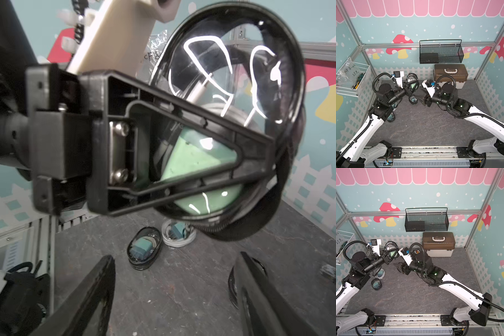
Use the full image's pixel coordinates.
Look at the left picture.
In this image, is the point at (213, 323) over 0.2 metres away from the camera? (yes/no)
yes
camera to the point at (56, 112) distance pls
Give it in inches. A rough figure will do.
3 inches
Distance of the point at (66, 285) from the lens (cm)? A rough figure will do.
48 centimetres
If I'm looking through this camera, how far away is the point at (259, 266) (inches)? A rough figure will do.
18 inches
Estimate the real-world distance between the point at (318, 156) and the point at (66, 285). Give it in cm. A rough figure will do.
75 centimetres
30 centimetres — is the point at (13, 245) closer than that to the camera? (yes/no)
no
